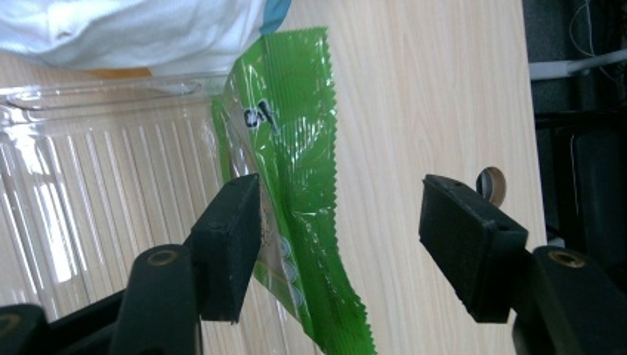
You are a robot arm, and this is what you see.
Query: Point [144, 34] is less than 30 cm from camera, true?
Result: yep
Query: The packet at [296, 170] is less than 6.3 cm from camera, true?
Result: nope
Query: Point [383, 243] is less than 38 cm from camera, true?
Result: yep
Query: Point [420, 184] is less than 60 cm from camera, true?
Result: yep
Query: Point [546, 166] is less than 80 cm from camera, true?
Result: nope
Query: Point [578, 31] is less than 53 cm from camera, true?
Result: nope
